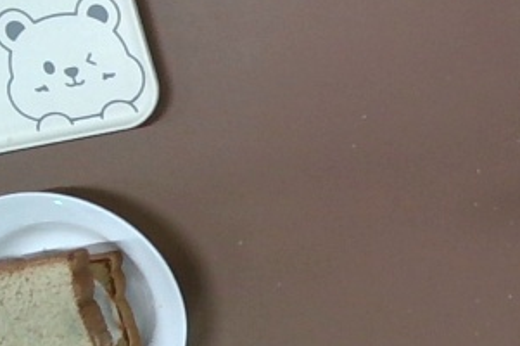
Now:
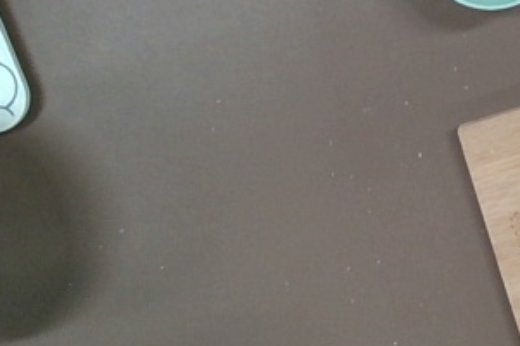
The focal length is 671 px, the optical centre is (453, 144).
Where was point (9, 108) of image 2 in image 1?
[133, 103]
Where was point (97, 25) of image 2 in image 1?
[241, 23]
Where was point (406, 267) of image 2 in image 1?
out of view
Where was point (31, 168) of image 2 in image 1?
[150, 169]
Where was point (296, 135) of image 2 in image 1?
[442, 160]
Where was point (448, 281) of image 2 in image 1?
out of view
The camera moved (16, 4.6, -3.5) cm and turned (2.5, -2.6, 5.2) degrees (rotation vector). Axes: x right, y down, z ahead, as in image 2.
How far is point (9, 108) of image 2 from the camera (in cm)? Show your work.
In image 1: (133, 103)
Lens distortion: too large to triangulate
Depth: about 60.0 cm
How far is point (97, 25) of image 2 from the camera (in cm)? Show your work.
In image 1: (241, 23)
Lens distortion: small
Without the rotation = (241, 23) rotated by (-2.5, 2.6, -5.2) degrees = (267, 72)
Shift in x = 267 - 97 = 170 px
Pixels from centre = 267 - 453 = -186 px
Depth = (focal length * move right - pixels from centre * move ahead) / shift = (671 * 16 - (-186) * (-3.5)) / 170 = (10736 - 651) / 170 = 10085 / 170 = 59.3 cm
